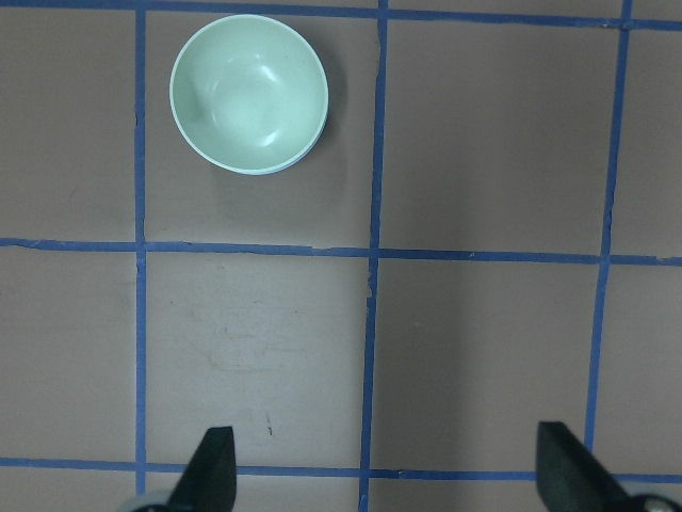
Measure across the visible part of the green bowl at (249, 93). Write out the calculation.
True size ≈ 14.0 cm
Edges: (169, 94), (327, 94)
Size in pixels = 327 − 169 = 158 px
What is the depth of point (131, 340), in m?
0.520
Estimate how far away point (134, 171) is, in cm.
50.5
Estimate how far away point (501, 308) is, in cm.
52.0
